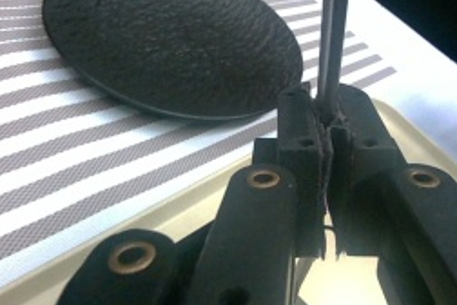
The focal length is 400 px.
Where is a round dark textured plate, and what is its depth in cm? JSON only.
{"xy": [165, 35], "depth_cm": 33.2}
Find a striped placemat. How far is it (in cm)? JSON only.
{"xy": [35, 162], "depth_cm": 22.1}
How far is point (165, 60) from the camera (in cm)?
30.9
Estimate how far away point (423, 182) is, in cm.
7.2
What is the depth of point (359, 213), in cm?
8.1
